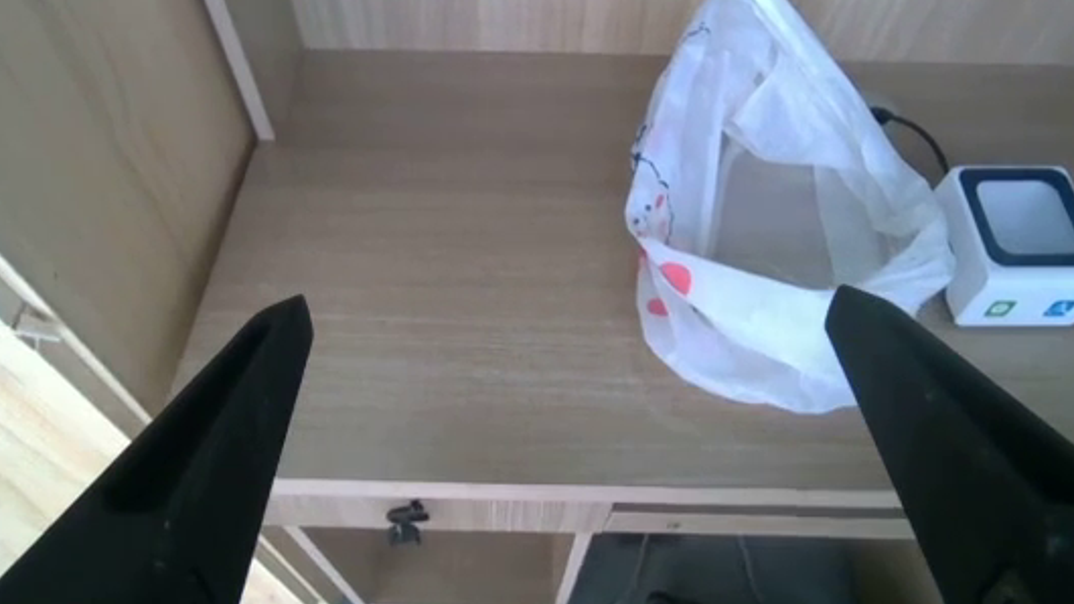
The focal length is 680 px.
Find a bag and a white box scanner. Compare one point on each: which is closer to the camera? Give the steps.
Bag: pixel (781, 207), depth ≈ 57.0 cm
White box scanner: pixel (1034, 270), depth ≈ 46.7 cm
Comparison: 46.7 < 57.0
Closer: white box scanner
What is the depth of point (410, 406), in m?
0.462
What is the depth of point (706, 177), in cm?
51.3
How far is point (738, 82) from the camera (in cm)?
57.4
